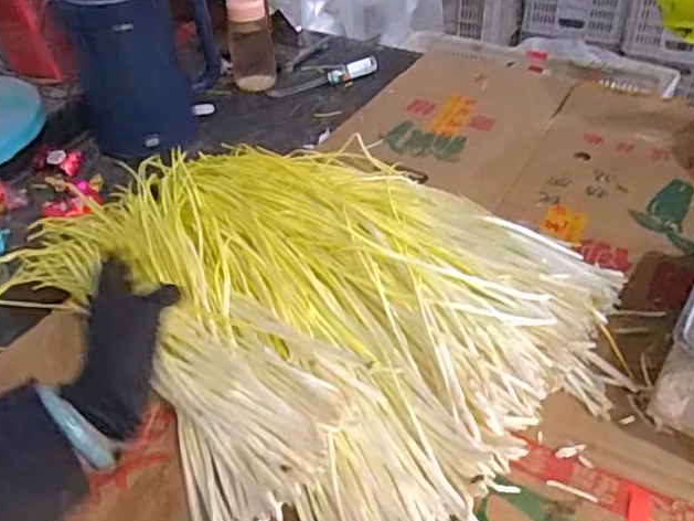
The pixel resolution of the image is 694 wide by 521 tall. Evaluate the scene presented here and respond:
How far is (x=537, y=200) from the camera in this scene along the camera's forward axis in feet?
2.76

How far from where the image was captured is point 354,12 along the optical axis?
4.852 feet

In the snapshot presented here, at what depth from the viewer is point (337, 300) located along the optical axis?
66.0 centimetres

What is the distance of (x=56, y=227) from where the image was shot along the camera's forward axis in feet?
2.82

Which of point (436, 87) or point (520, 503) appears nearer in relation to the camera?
point (520, 503)

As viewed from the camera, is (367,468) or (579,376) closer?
(367,468)

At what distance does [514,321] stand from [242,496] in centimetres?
29.0

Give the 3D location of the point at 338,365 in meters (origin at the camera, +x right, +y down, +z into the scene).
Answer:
(-0.008, 0.097, 0.596)

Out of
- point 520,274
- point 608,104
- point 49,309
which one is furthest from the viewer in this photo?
point 608,104

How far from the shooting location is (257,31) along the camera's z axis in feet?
3.55

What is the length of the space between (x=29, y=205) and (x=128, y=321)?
570mm

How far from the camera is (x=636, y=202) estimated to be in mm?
823

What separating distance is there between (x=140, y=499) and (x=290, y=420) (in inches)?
5.50

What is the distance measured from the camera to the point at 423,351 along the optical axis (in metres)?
0.63

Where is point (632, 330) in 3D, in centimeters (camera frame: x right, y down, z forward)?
(29.3, 7.2, 65.0)

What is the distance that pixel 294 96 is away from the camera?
112.3cm

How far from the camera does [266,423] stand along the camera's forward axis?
560mm

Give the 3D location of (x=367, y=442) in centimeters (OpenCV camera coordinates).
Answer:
(1.8, 15.3, 54.6)

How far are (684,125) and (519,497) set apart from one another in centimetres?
66.3

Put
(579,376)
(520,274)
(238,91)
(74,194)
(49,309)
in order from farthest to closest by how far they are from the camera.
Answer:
(238,91)
(74,194)
(49,309)
(520,274)
(579,376)

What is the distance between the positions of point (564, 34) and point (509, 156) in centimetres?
158.8

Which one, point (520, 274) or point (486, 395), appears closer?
point (486, 395)

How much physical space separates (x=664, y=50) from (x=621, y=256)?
1.73 meters
